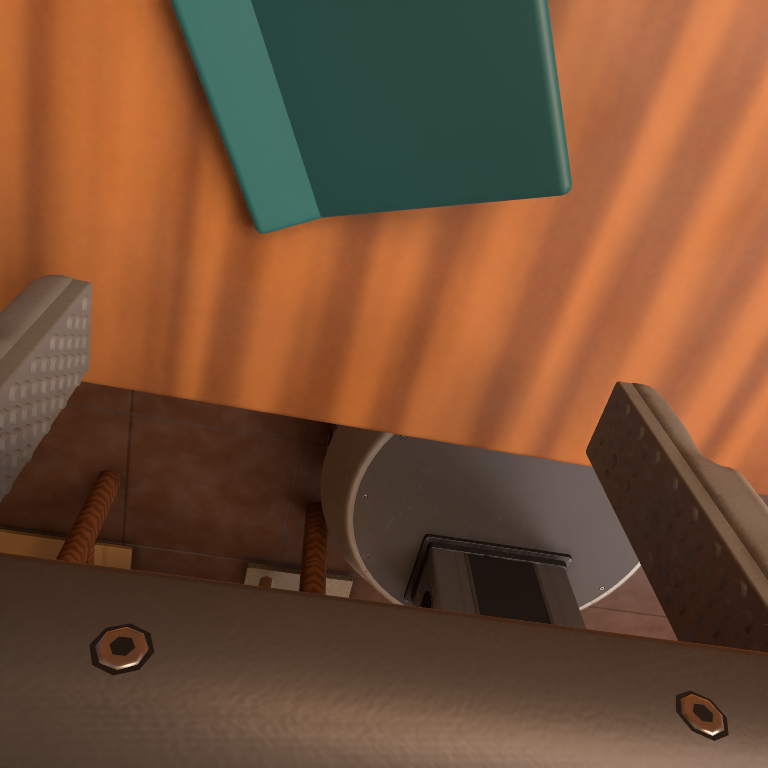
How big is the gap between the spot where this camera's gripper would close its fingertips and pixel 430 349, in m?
0.047

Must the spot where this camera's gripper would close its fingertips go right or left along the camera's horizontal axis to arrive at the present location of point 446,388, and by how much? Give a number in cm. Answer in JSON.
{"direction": "right", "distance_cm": 2.3}

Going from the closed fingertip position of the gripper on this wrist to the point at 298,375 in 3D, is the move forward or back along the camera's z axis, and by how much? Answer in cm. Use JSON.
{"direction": "forward", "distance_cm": 4.5}

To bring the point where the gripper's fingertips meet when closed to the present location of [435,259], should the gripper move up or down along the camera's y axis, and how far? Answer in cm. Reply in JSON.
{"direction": "up", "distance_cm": 3.0}

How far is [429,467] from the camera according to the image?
3.222 ft

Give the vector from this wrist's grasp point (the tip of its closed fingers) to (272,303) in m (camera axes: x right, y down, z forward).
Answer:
(-0.024, -0.019, 0.034)

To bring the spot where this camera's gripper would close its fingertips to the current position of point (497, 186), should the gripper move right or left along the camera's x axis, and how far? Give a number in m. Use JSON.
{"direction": "right", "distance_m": 0.028}

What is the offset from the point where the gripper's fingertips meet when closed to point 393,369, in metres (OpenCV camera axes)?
(0.008, -0.002, 0.045)

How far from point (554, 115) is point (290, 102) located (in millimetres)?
58

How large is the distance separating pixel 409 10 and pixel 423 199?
0.036m

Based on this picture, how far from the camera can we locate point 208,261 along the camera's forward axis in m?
0.180

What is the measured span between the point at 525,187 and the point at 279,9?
0.061 meters

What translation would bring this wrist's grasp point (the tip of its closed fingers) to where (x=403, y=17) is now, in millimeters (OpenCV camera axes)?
(9, -65, -22)

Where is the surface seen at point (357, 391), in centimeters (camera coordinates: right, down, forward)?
(-0.8, 0.2, 20.1)

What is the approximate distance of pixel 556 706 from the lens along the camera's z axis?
61 millimetres

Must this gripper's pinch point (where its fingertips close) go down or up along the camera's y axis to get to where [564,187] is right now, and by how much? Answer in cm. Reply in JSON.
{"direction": "up", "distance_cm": 3.5}

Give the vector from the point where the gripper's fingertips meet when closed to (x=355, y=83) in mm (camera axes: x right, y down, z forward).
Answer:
(0, -58, -10)

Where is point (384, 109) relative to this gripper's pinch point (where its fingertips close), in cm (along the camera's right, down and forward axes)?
(0.5, -5.3, -1.0)

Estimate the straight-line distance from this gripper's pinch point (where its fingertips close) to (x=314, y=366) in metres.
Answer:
0.046

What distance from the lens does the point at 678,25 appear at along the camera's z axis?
6.19 inches
